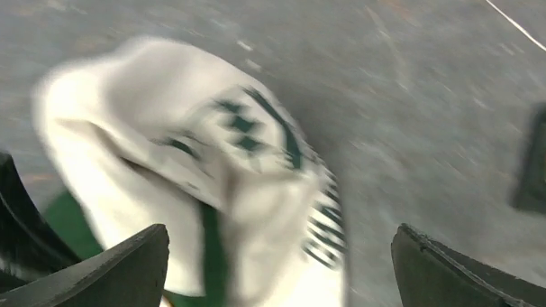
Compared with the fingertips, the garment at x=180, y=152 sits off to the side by 6.4cm left.
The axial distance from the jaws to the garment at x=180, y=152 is 9.3cm.
